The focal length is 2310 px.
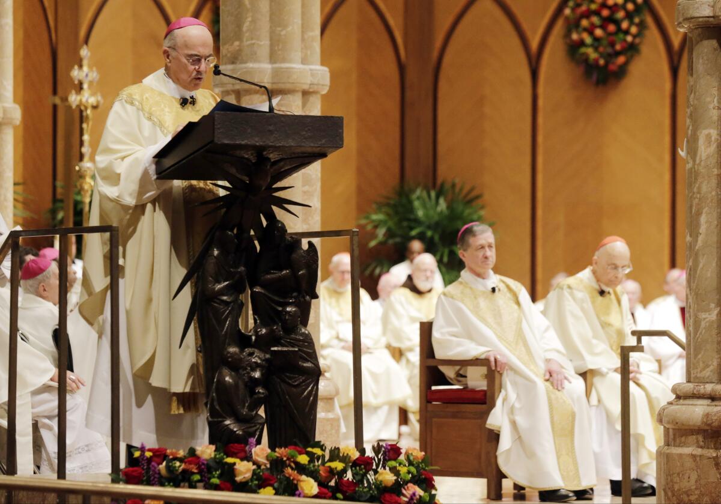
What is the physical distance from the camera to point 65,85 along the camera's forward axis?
27.2 m

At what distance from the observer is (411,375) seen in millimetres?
21424

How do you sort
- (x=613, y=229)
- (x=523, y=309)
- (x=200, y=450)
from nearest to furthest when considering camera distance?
(x=200, y=450) → (x=523, y=309) → (x=613, y=229)

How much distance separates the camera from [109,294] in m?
8.97

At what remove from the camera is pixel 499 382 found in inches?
575

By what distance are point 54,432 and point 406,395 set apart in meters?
8.82

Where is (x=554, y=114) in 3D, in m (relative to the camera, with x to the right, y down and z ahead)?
(2.26, -1.61, 26.98)

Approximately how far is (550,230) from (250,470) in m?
19.7

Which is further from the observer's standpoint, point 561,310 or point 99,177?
point 561,310

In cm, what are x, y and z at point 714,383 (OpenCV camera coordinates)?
(169, 63, 1103)

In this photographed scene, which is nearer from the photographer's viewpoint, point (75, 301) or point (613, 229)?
point (75, 301)

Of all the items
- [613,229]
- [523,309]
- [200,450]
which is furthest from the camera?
[613,229]

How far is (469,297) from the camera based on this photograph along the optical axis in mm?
15393

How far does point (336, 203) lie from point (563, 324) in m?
11.1

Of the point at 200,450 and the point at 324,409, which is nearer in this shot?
the point at 200,450

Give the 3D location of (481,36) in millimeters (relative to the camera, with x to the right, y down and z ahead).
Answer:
(1421, -2532, 27128)

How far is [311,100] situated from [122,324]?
434 cm

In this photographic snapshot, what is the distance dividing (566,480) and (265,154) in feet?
22.6

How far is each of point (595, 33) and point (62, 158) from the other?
644 centimetres

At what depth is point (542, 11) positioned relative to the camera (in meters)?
26.8

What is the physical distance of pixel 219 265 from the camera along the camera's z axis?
26.1 feet

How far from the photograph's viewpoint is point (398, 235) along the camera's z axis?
26232 mm

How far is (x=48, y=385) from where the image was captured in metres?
11.6
